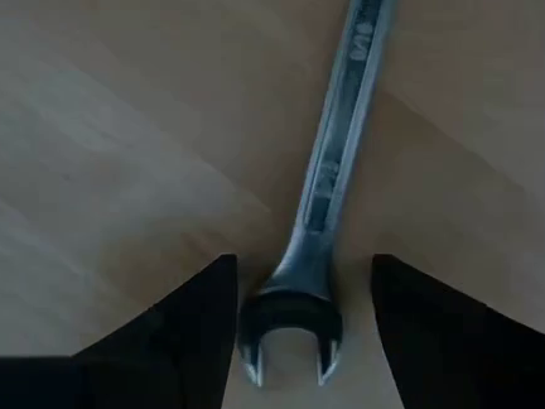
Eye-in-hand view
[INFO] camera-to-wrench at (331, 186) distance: 10.7 cm.
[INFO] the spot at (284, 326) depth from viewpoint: 10.6 cm.
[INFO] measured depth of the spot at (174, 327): 6.6 cm.
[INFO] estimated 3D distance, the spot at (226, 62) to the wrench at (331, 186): 4.3 cm.
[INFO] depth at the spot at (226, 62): 10.8 cm.
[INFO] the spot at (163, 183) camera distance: 11.0 cm.
